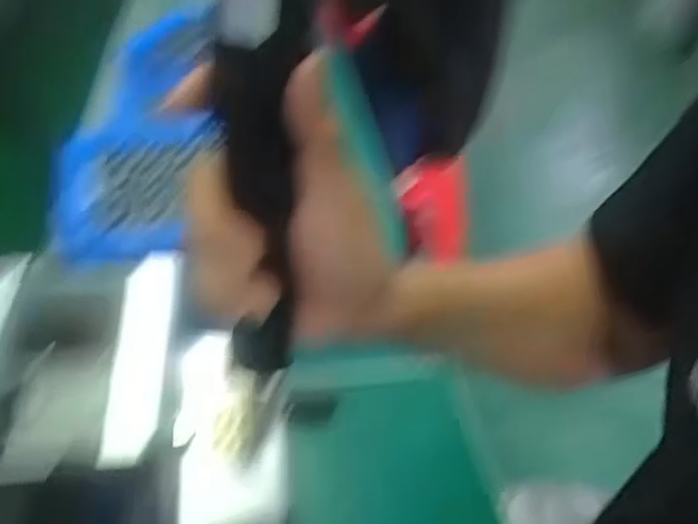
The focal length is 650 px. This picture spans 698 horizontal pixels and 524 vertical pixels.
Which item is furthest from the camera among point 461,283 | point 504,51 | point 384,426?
point 504,51

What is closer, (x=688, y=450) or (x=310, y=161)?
(x=310, y=161)

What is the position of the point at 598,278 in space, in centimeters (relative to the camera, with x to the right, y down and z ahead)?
(15.4, 1.0, 40.2)

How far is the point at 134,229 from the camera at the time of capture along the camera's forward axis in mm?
485

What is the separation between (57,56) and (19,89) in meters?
0.125

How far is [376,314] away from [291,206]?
0.085 metres

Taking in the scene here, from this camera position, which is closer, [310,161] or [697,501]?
[310,161]

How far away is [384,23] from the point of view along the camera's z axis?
1078mm

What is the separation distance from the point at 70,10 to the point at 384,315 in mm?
754

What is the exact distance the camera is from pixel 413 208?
4.670ft

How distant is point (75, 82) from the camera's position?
0.995 meters

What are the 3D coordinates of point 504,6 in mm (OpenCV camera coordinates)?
(364, -596, 1497)

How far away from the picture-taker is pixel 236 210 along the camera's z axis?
25.9cm

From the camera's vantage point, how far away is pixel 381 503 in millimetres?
462

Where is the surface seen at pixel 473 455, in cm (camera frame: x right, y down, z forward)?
(9.2, 14.2, 48.4)

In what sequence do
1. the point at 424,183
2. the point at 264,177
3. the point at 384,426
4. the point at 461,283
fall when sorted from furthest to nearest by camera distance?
1. the point at 424,183
2. the point at 384,426
3. the point at 461,283
4. the point at 264,177

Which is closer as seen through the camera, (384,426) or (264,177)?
(264,177)

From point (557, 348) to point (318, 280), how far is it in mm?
189

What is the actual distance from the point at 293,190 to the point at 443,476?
0.297 meters

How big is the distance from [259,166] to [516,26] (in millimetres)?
1510

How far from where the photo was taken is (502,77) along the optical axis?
1.668 metres

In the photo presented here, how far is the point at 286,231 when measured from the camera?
27.1cm

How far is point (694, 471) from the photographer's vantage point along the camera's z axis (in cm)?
38.4
